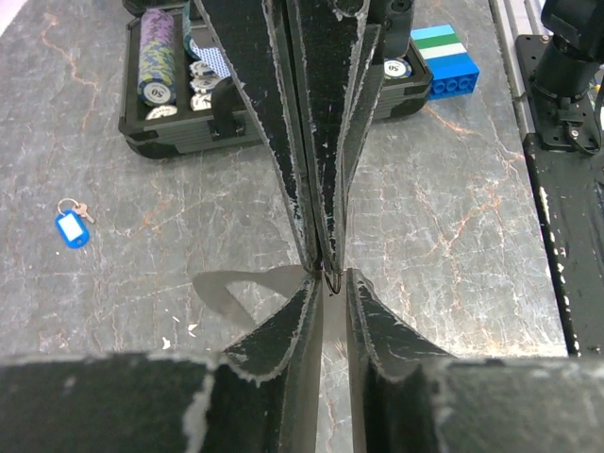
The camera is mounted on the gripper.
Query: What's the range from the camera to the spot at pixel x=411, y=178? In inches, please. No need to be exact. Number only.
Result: 17
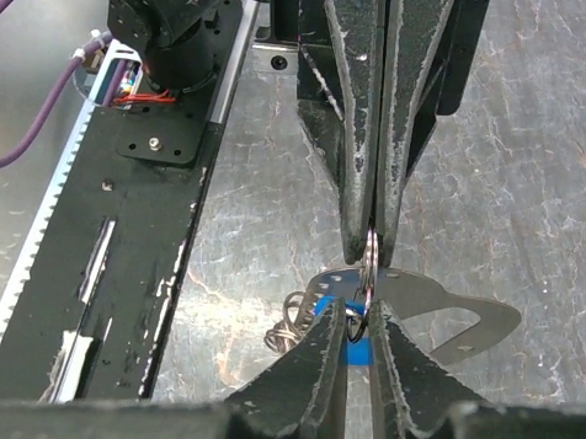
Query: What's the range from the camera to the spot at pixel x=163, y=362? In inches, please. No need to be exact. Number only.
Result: 16
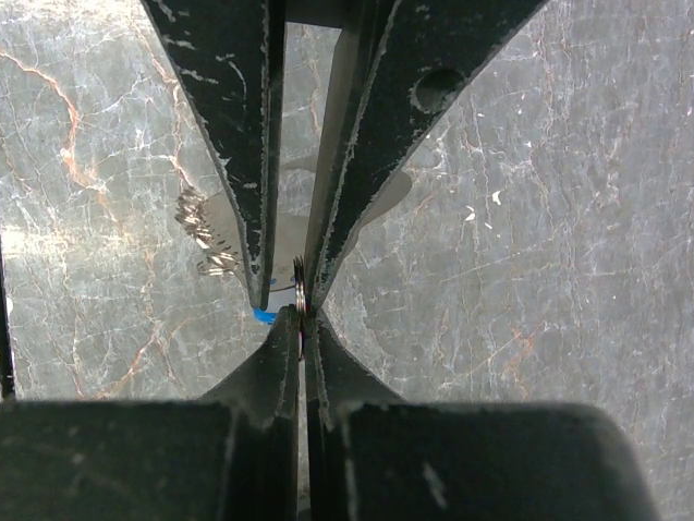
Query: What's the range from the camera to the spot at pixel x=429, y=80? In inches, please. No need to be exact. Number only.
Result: 3
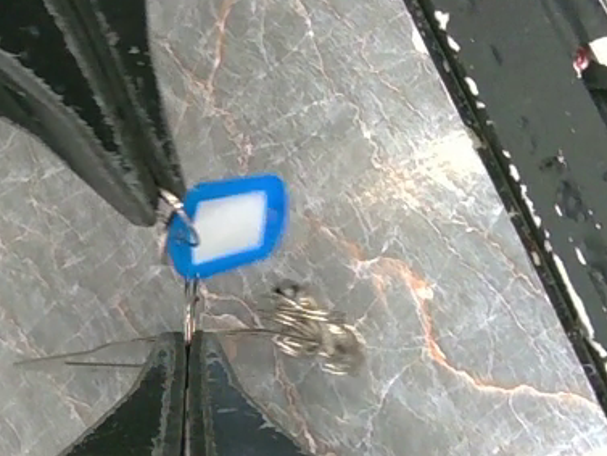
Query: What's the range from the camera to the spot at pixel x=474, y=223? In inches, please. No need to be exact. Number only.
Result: 12
